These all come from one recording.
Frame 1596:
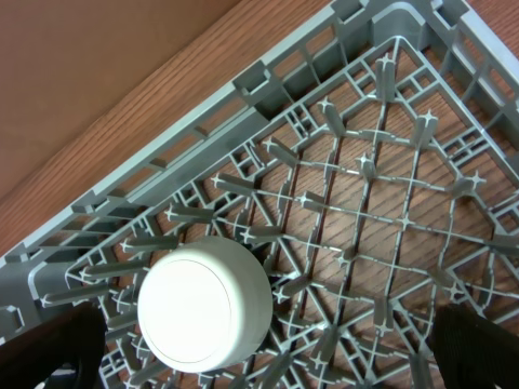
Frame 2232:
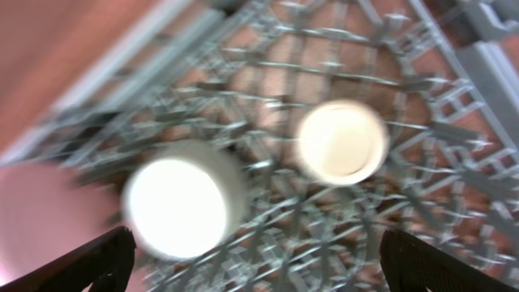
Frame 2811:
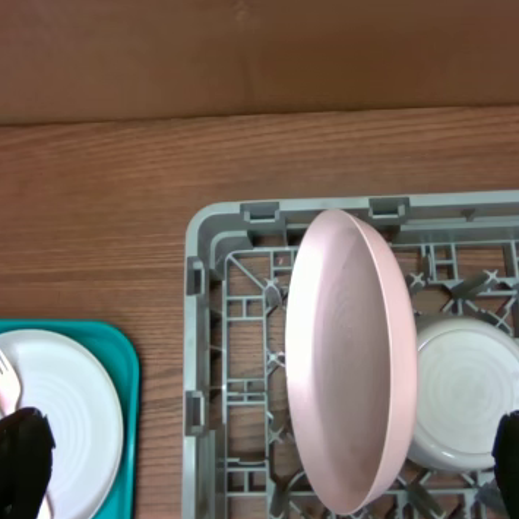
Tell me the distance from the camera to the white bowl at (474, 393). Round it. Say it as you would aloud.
thirty-one centimetres
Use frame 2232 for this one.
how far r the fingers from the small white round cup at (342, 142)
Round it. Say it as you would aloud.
eleven centimetres
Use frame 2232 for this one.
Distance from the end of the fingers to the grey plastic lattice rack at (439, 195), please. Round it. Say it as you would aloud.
twenty-six centimetres
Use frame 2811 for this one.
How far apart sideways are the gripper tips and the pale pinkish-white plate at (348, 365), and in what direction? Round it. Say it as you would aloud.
right five centimetres
